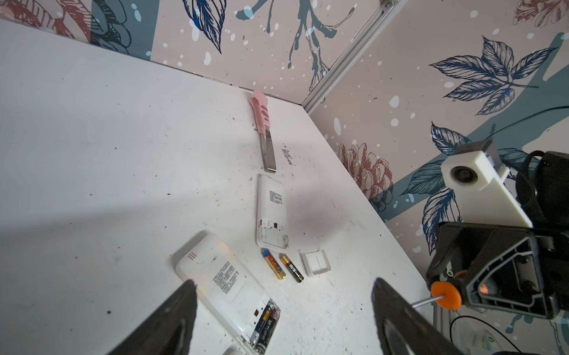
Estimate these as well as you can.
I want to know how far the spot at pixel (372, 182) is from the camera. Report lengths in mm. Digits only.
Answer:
711
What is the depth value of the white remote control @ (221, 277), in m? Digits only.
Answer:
0.22
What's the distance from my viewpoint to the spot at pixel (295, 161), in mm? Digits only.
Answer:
497
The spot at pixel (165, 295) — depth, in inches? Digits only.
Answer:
8
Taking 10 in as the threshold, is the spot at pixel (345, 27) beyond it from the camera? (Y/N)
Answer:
Y
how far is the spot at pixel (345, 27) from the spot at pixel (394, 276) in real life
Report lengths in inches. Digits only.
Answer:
27
